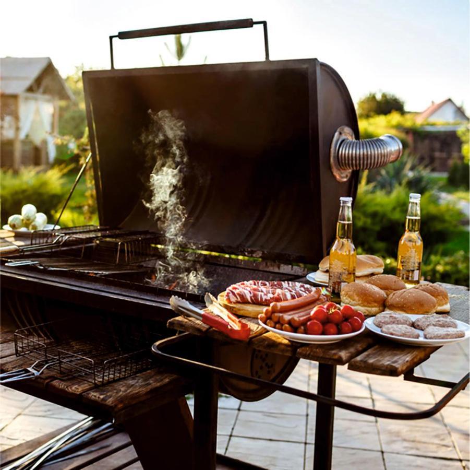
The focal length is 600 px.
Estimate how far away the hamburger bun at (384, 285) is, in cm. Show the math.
Opposite edges: (365, 281), (406, 287)
Real span: about 14.7 cm
Span in pixels = sqrt((406 - 365)^2 + (287 - 281)^2) = 41 px
Distance from the camera = focal length * real span / span in pixels = 600 * 14.7 / 41 = 215.1 cm
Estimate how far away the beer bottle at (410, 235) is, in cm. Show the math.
Opposite edges: (414, 193), (408, 286)
Real span: about 35.6 cm
Span in pixels = sqrt((414 - 408)^2 + (286 - 193)^2) = 93 px
Distance from the camera = focal length * real span / span in pixels = 600 * 35.6 / 93 = 229.7 cm
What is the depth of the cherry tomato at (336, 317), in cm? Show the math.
Opposite edges: (327, 318), (343, 318)
Real span: about 4.4 cm
Span in pixels = 343 - 327 = 16 px
Distance from the camera = focal length * real span / span in pixels = 600 * 4.4 / 16 = 165.0 cm
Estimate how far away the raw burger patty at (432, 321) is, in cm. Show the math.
Opposite edges: (413, 324), (455, 320)
Real span: about 12.6 cm
Span in pixels = sqrt((455 - 413)^2 + (324 - 320)^2) = 42 px
Distance from the camera = focal length * real span / span in pixels = 600 * 12.6 / 42 = 180.0 cm
